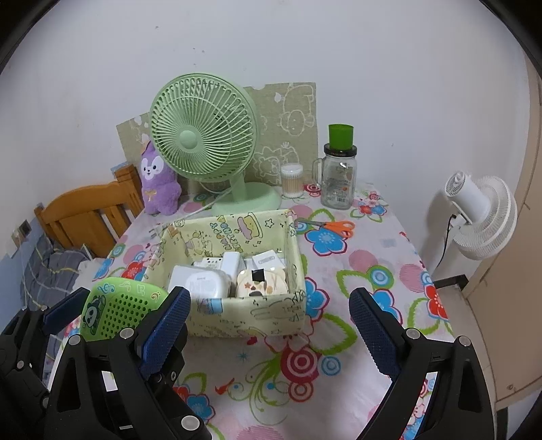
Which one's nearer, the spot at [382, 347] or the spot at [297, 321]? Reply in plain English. Comparing the spot at [382, 347] and the spot at [297, 321], the smaller distance from the camera belongs to the spot at [382, 347].
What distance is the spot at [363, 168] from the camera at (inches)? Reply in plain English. From the viewpoint of this photo, the spot at [363, 168] is 21.6 in away.
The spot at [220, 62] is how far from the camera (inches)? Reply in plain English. Judging by eye, the spot at [220, 62] is 15.0 in from the camera.
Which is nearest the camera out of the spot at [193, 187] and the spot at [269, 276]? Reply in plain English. Looking at the spot at [193, 187] and the spot at [269, 276], the camera sits closer to the spot at [269, 276].
